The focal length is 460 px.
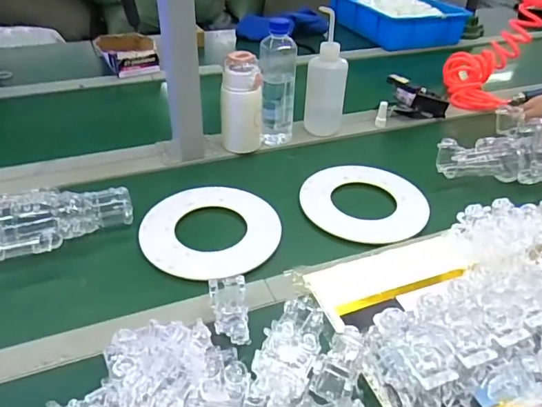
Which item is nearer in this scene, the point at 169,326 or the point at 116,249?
the point at 169,326

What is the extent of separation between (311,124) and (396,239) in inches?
12.29

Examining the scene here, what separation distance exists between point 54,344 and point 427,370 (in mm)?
377

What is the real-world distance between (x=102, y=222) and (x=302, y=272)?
28.3 centimetres

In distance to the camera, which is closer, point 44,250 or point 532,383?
point 532,383

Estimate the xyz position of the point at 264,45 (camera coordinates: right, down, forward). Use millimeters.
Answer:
(-11, -264, 774)

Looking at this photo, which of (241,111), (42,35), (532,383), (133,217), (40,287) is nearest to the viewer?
(532,383)

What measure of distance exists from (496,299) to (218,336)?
28.7 cm

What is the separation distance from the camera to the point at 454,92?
1.062 metres

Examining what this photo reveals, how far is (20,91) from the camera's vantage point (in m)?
1.004

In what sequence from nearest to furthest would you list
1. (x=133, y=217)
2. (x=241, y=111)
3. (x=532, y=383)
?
1. (x=532, y=383)
2. (x=133, y=217)
3. (x=241, y=111)

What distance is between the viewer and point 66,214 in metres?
0.615

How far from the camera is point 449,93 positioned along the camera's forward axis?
3.488 feet

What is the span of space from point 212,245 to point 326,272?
15.7cm

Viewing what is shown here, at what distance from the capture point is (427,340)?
411 mm

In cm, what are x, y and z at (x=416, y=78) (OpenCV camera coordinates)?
(33.9, -29.1, 107.9)

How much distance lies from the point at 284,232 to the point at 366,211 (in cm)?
14.3

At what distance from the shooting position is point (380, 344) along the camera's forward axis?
0.464 meters

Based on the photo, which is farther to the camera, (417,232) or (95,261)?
(417,232)

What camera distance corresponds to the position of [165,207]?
68.9 centimetres

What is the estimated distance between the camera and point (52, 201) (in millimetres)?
617

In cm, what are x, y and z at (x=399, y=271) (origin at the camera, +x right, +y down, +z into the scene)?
(16.2, 8.6, 58.6)

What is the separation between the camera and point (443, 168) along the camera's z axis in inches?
29.91
